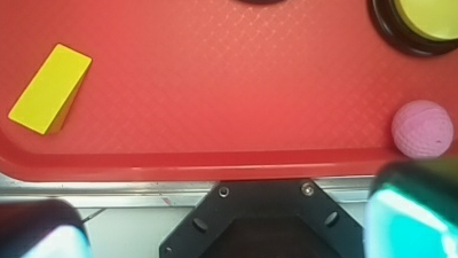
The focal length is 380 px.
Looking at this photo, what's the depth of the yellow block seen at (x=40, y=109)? 0.282 metres
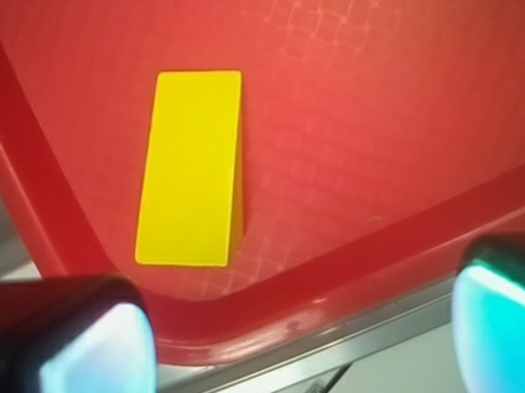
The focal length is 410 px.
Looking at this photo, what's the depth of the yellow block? 0.148 metres
